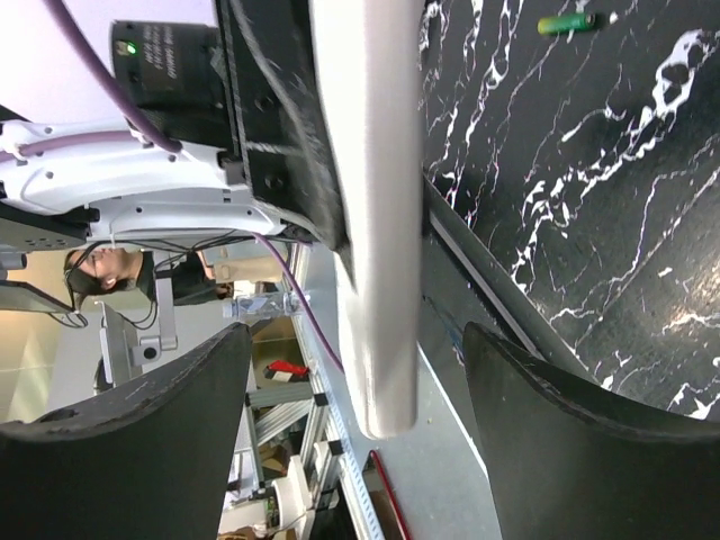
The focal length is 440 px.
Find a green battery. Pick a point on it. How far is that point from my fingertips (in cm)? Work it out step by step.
Where the fingertips would meet: at (359, 332), depth ~ 14.9 cm
Green battery: at (578, 21), depth ~ 29.0 cm
Ahead = object depth - fingertip depth = 29.0 - 14.9 = 14.1 cm
Right of the fingertips ~ 14.4 cm
Down from the fingertips ~ -18.7 cm
Distance = sqrt(ahead**2 + right**2 + down**2) = sqrt(14.1**2 + 14.4**2 + (-18.7)**2) = 27.5 cm
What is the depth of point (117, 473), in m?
0.066
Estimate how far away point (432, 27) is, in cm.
46.5
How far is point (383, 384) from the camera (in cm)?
12.7
